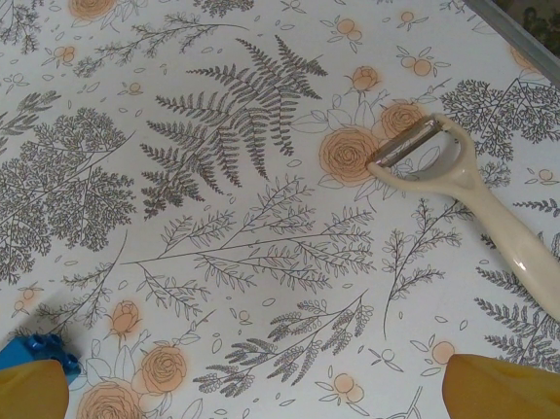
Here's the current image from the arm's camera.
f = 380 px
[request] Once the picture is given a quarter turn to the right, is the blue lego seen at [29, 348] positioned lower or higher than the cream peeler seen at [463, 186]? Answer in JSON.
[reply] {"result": "higher"}
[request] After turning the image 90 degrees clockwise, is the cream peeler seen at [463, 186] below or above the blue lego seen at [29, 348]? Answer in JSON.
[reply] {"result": "below"}
